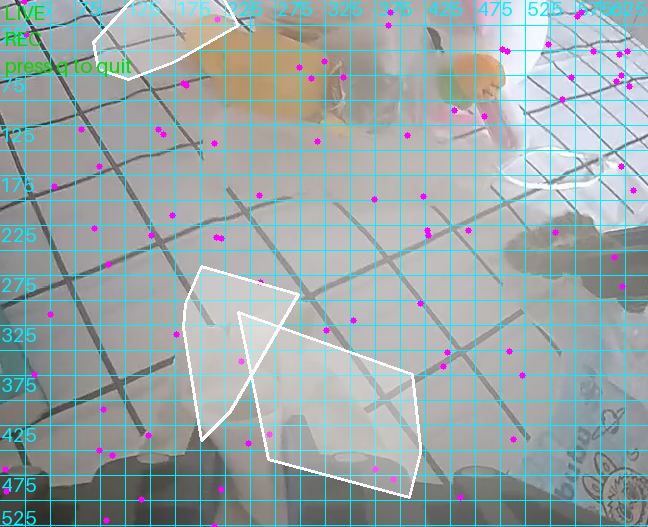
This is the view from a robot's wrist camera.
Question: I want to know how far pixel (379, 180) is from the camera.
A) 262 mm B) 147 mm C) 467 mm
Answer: A)

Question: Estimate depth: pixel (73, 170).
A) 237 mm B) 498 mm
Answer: A)

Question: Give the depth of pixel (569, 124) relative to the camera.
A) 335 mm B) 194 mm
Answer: A)

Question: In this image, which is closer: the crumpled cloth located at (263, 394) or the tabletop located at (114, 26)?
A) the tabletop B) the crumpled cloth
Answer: B)

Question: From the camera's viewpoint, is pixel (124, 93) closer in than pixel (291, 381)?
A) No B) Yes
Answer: A)

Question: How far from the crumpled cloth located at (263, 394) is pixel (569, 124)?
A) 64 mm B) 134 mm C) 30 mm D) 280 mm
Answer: D)

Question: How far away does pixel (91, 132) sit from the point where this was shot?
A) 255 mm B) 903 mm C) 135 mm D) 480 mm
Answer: A)

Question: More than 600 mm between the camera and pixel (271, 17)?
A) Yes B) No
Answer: B)

